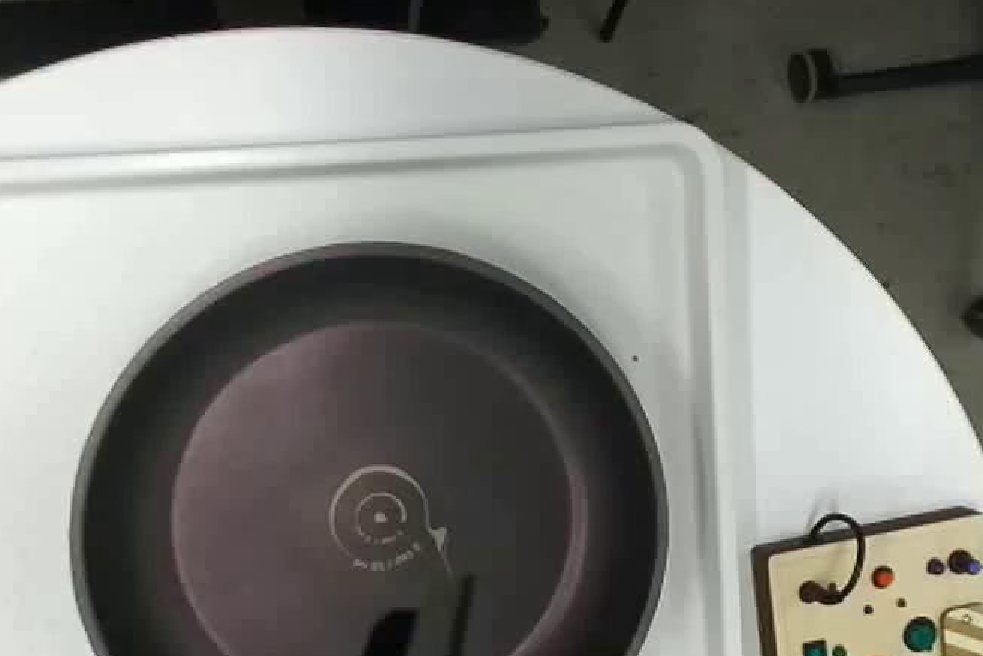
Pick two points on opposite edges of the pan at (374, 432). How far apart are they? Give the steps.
Actual size ≈ 30.4 cm
Opposite edges: (76, 496), (663, 512)
Apparent size = √((663 - 76)² + (512 - 496)²) = 587 px
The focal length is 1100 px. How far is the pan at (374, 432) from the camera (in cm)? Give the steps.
Distance from the camera = focal length · actual size / apparent size = 1100 · 30.4 / 587 = 57.0 cm
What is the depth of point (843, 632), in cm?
65.9
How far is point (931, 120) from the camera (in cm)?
130.1
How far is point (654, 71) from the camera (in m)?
1.232
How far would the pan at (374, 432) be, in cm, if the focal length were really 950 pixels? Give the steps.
Distance from the camera = focal length · actual size / apparent size = 950 · 30.4 / 587 = 49.2 cm
